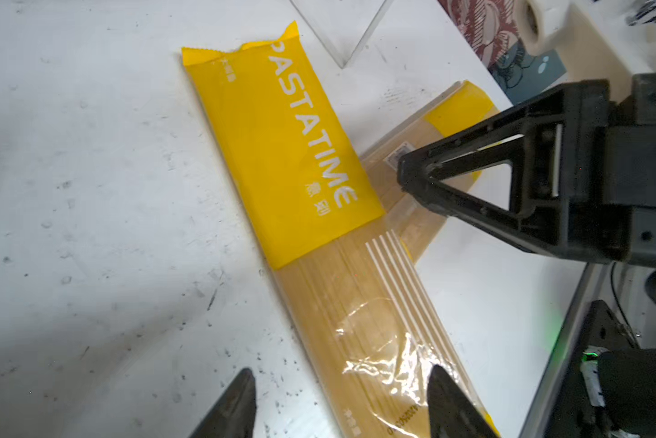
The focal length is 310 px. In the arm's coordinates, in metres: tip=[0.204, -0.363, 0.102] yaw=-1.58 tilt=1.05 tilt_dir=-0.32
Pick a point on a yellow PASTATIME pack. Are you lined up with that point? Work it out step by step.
Yellow PASTATIME pack: pixel (307, 195)
Where the gripper would land, going straight down: (256, 384)
Gap right in the image: about 0.012 m
Gap up in the image: about 0.099 m
Image right, in the arm's axes = (cos(yaw), sin(yaw)) = (cos(-1.58), sin(-1.58)) = (-0.009, -1.000)
Image up, in the arm's axes = (-sin(yaw), cos(yaw)) = (1.000, -0.009)
Move = gap right * image right + gap up * image up = 0.012 * (-0.009, -1.000) + 0.099 * (1.000, -0.009) = (0.099, -0.013) m
Goal = tip + move = (0.204, -0.363) + (0.099, -0.013) = (0.303, -0.376) m
Length of the move = sqrt(0.099^2 + (-0.013)^2) = 0.100 m
Lined up (within 0.02 m)? 0.100 >= 0.02, so no
